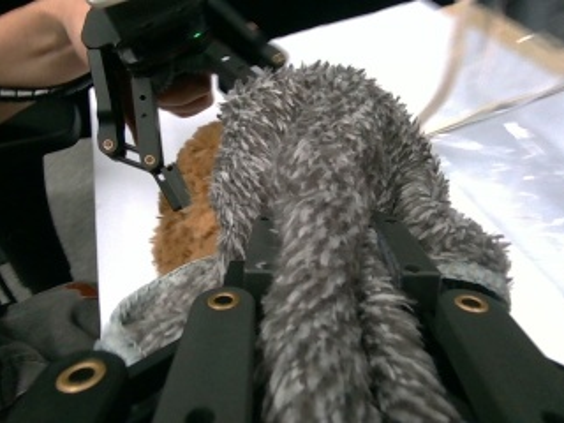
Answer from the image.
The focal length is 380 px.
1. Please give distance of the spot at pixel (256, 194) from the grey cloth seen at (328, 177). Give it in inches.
1.0 in.
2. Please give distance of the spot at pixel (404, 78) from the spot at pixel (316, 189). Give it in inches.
16.4 in.
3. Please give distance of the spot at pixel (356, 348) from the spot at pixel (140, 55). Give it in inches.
7.6 in.
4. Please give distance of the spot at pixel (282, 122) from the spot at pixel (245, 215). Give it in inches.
1.2 in.
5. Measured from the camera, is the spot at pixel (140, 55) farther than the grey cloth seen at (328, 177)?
Yes.
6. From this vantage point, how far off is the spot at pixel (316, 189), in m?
0.086 m.
